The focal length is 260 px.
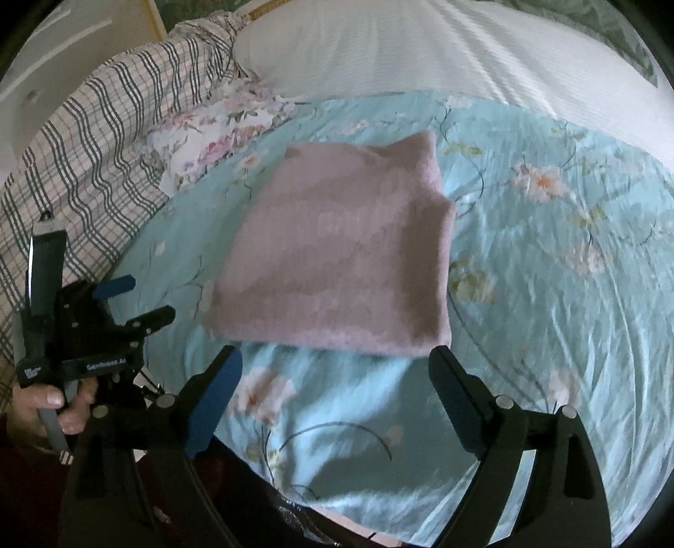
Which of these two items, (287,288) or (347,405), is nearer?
(347,405)

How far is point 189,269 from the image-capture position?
33.5 cm

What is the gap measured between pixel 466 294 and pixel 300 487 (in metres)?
0.215

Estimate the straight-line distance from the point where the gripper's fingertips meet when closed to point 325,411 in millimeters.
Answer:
80

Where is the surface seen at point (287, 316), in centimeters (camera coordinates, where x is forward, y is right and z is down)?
(19.8, -3.8, 2.9)

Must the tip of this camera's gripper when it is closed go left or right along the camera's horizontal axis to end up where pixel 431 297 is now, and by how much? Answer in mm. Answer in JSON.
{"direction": "right", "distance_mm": 67}

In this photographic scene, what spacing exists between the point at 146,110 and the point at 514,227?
849 mm

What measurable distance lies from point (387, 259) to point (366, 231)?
3.6 cm

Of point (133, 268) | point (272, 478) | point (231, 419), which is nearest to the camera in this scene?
point (272, 478)

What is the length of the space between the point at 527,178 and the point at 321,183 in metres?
0.301

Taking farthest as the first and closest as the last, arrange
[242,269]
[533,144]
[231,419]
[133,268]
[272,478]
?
[133,268] > [533,144] > [242,269] > [231,419] > [272,478]

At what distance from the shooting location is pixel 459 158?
349 mm

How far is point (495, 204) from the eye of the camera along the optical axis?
27.7 centimetres

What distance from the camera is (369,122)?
1.563 feet

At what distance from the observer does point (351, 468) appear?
14.8cm

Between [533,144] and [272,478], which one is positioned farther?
[533,144]

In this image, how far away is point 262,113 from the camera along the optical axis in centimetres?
62.4

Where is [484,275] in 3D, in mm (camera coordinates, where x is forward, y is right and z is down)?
(214, 138, -4)

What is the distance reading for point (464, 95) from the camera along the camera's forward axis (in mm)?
431

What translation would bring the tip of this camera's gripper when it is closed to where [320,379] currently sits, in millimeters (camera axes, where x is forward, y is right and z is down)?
(63, -13, 41)

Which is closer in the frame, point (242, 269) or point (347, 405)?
point (347, 405)

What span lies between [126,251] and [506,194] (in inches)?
28.97

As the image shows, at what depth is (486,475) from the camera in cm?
4.1

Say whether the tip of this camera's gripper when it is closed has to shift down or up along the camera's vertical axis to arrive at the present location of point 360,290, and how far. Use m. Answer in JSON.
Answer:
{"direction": "up", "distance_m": 0.028}

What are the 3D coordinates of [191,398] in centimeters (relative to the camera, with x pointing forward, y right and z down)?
(6.9, -4.7, 3.9)

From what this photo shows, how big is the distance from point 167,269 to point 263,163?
1.000ft

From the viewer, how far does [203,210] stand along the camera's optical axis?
453 mm
